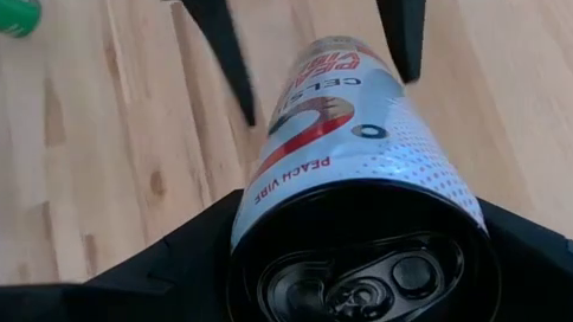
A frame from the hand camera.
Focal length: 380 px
Query: At what distance from the camera does pixel column 59, row 208 appear in inches? Round it.
Result: 21 inches.
Query: Report the depth value at pixel column 322, row 199. Measure in inches. Round it.
Result: 3 inches.
Query: Pixel column 13, row 193 is how far from the camera in inches? Round it.
Result: 22 inches.
Query: Need the camera-distance difference: pixel column 29, row 269 minus pixel column 398, row 233. Measure in inches. Round it.
Result: 18 inches.
Query: Depth reading at pixel column 497, row 94 in inches? Round it.
Result: 10 inches.
